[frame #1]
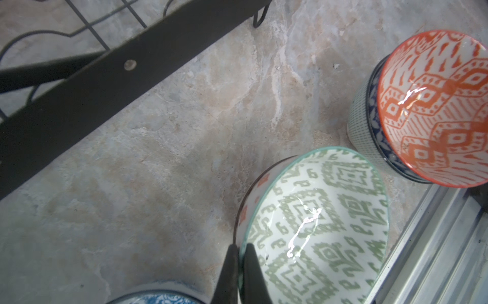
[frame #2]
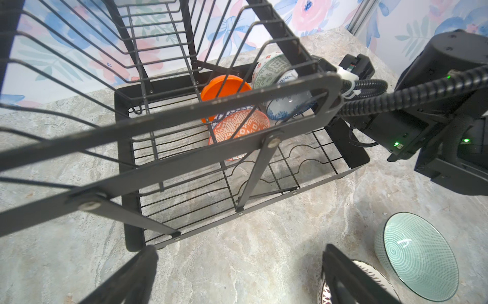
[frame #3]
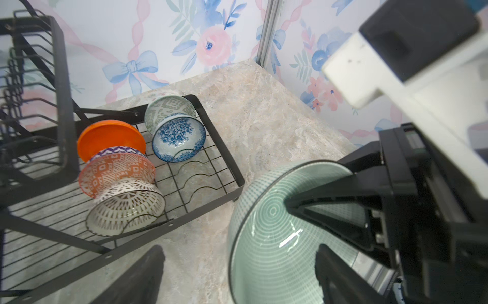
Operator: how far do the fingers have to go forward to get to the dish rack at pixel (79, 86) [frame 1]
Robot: 4.7 cm.
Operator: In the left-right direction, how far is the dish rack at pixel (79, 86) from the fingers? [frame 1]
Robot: Left by 9.4 cm.
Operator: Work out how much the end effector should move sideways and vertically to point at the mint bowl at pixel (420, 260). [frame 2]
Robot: Right by 31.3 cm; down by 19.5 cm.
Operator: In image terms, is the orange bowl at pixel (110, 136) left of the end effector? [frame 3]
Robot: Yes.
